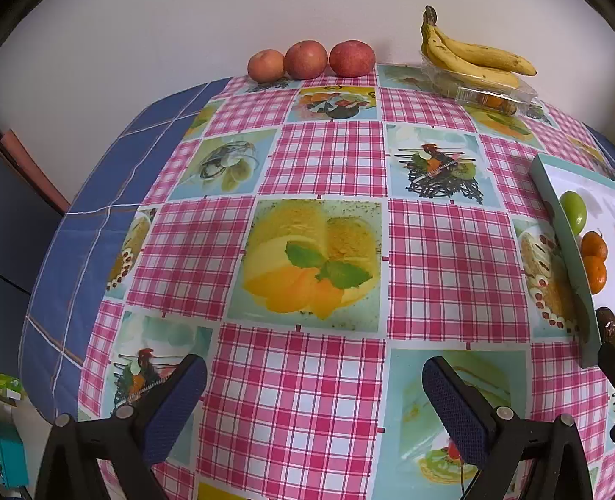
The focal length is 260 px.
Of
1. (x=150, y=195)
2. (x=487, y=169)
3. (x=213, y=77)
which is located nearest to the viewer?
(x=487, y=169)

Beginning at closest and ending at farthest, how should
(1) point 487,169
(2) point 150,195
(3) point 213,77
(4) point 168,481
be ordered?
(4) point 168,481, (1) point 487,169, (2) point 150,195, (3) point 213,77

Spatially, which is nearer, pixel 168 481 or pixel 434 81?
pixel 168 481

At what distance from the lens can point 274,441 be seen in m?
0.14

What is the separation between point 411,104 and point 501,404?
1.157 ft

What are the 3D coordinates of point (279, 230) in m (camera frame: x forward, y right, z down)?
(0.222, -0.024, -0.017)

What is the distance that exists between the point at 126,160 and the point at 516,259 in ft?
1.89

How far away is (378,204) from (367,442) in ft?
0.61

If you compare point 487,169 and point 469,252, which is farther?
point 487,169

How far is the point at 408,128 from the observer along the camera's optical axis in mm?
268

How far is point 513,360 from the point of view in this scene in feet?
0.44

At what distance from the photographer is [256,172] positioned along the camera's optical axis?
10.54 inches

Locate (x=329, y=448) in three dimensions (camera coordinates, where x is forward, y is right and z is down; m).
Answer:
(0.128, 0.013, 0.123)

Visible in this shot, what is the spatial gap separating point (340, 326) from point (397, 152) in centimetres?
19.1

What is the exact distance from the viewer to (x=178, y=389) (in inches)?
2.88

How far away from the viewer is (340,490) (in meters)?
0.11

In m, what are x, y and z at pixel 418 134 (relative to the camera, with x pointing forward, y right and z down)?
(0.261, 0.126, -0.138)

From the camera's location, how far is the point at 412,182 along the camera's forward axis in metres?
0.23

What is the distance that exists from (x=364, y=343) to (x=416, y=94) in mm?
360

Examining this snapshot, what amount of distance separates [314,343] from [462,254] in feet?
0.45

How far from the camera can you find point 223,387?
0.16 metres

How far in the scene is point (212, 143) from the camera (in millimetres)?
319

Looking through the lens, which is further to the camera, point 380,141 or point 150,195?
point 150,195
